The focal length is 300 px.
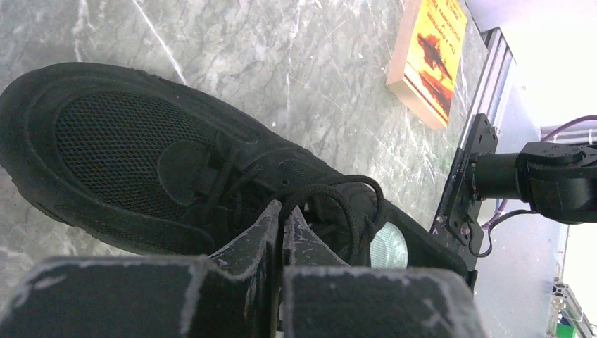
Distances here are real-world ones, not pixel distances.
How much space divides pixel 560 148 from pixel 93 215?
0.452m

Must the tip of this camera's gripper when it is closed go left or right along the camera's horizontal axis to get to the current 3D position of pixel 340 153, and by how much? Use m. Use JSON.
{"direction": "right", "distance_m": 0.047}

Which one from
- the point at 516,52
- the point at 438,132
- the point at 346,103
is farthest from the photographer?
the point at 516,52

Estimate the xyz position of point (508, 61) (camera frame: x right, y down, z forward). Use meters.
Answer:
(0.389, -0.202, 0.554)

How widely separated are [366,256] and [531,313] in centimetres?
63.8

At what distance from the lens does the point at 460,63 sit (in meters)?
0.445

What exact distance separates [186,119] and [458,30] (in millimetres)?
410

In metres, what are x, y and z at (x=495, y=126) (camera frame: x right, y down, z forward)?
(0.316, -0.071, 0.481)

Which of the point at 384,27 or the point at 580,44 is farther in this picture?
the point at 580,44

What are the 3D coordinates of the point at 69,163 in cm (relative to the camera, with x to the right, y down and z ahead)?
(-9.1, -0.3, 11.9)

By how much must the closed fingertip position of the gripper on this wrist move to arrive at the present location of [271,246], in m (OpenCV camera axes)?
(-0.002, 0.005, -0.058)

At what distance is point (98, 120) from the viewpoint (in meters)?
0.127

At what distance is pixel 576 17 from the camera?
0.474 metres

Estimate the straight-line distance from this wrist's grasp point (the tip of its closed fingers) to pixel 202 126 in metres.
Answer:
0.057

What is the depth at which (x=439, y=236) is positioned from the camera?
1.289 ft

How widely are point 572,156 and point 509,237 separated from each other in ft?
0.823

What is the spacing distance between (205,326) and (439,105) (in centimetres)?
39.0

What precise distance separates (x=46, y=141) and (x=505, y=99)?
63.8cm

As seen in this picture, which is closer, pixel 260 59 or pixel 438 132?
pixel 260 59

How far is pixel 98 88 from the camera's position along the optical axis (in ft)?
0.416

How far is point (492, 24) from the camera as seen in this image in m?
0.537

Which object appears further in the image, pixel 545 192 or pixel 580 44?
pixel 580 44

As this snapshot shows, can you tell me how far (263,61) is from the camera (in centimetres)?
24.5

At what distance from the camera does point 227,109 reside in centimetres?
17.9

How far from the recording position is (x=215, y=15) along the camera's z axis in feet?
0.725

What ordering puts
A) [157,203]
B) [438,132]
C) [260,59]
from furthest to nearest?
1. [438,132]
2. [260,59]
3. [157,203]

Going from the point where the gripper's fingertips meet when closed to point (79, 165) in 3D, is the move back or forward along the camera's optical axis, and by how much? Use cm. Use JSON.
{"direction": "back", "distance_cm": 2.9}
